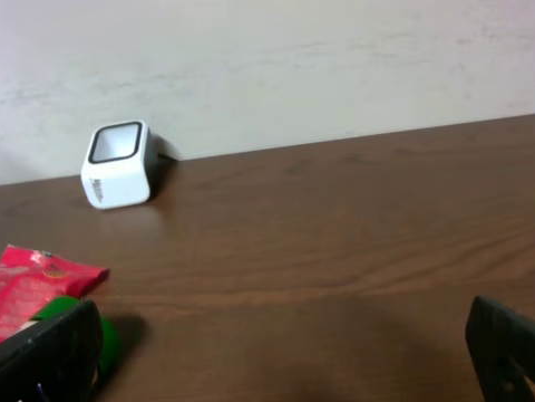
How far does the packet sit to either side of the jaws?
Answer: Left: 9.3 inches
How far in front of the tool tip does the packet sit along the gripper's axis, ignoring sideways offset?
Answer: Around 8.1 inches
